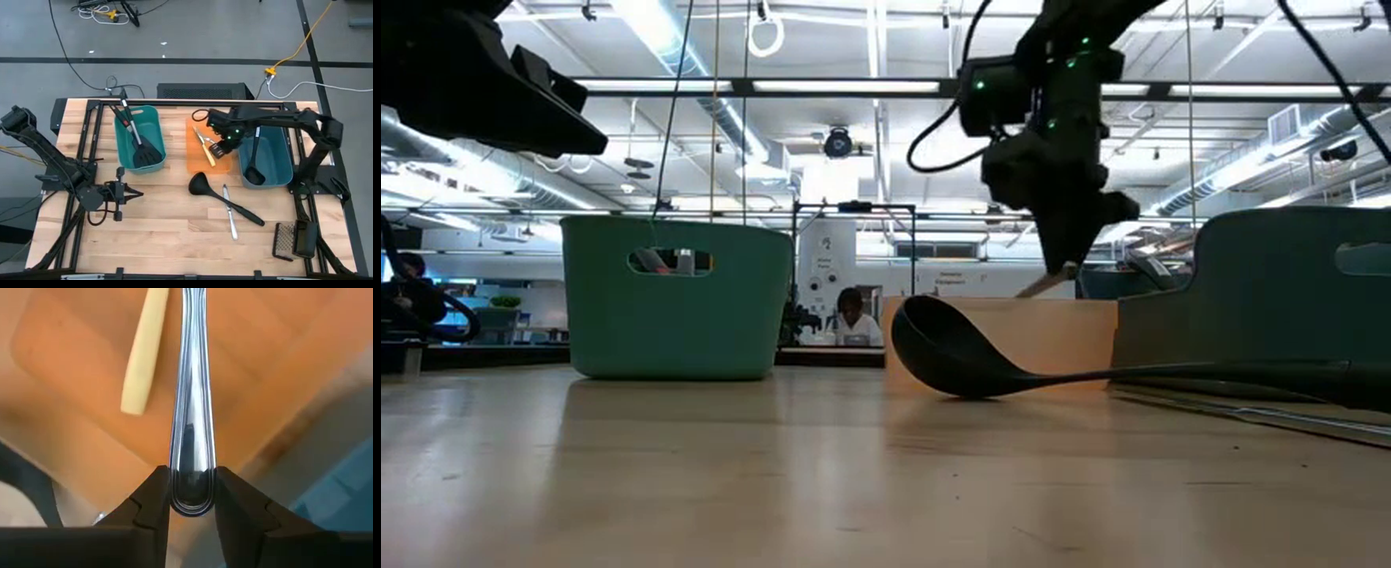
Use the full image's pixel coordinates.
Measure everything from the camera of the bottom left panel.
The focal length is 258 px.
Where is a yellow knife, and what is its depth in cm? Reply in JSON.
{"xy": [146, 353], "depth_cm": 17.8}
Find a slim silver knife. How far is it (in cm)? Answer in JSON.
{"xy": [190, 383], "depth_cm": 11.1}
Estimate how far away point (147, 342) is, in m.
0.176
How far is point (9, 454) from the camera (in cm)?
21.5
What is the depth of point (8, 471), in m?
0.216
